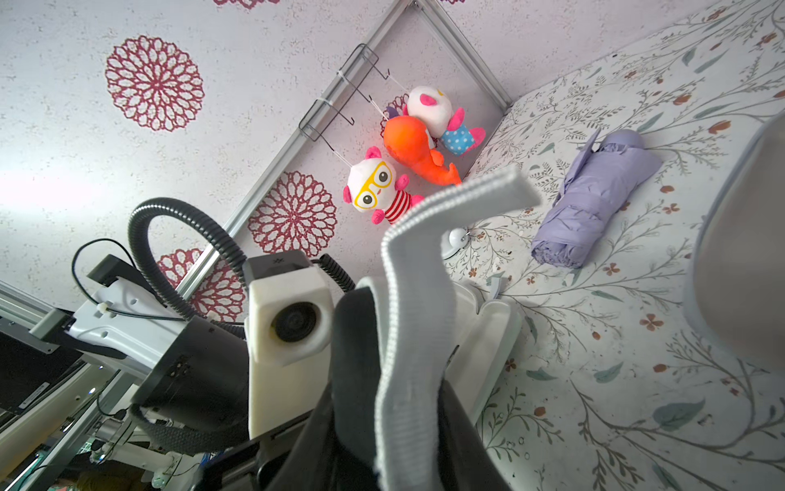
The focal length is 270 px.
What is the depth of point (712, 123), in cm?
28.5
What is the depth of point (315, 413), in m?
0.077
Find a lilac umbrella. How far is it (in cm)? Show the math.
Location: (606, 172)
Opposite edges: (564, 179), (611, 215)
Size in pixels = sqrt((611 - 564)^2 + (215 - 179)^2) = 59 px
True size ≈ 6.4 cm
Distance from the camera = focal length * true size / size in pixels = 270 * 6.4 / 59 = 29.3 cm
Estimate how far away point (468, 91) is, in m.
0.769
